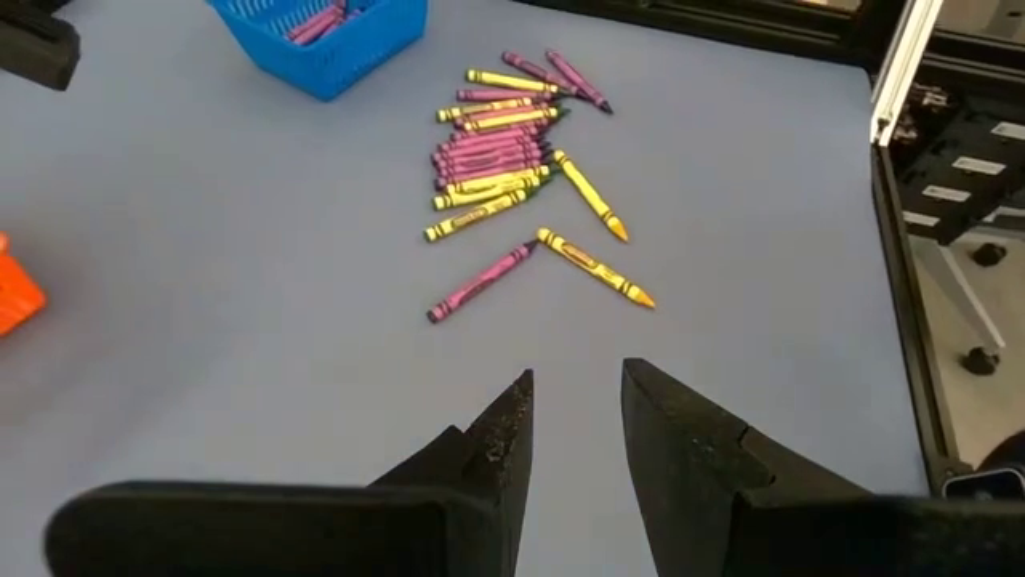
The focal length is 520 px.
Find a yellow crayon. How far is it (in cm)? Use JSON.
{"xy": [578, 257], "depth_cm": 34.5}
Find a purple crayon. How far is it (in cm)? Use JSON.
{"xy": [471, 289], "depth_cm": 32.5}
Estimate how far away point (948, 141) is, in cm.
51.7
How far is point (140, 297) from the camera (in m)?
0.314
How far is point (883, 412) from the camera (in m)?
0.309
